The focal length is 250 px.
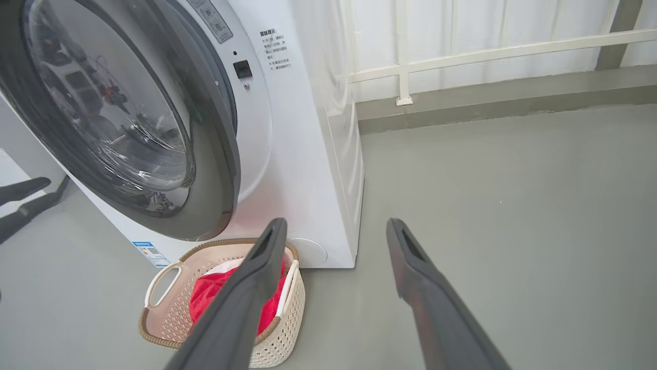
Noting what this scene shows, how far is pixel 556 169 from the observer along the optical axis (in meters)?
0.739

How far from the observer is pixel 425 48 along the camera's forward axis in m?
1.117

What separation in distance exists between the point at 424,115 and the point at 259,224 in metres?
0.915

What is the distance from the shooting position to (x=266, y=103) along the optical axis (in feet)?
1.250

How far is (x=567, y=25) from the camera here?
1.015m

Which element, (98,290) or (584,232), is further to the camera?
(98,290)

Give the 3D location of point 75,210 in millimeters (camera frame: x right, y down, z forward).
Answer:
(-1328, 23, 1283)

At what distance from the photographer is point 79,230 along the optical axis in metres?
1.105

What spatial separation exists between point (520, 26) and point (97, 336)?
183.0cm

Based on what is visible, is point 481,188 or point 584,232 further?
point 481,188

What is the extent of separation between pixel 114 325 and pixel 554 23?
1907mm

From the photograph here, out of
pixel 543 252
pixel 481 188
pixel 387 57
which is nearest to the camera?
pixel 543 252

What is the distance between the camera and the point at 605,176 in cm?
67.3

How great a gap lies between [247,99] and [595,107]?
4.432 ft

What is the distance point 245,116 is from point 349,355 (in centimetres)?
46.2

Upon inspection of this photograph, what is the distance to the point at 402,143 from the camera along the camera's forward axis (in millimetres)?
1061

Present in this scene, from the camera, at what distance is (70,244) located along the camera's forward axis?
1023mm

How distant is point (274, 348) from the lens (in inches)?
16.72

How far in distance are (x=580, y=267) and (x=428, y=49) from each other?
1038 millimetres

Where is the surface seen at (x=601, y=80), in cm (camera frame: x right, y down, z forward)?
(115.2, -53.2, 99.4)

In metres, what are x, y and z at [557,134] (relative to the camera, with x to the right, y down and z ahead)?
(0.822, -0.259, 0.877)

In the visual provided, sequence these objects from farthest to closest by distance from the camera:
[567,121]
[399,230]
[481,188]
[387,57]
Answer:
[387,57], [567,121], [481,188], [399,230]

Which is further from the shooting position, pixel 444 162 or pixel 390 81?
pixel 390 81
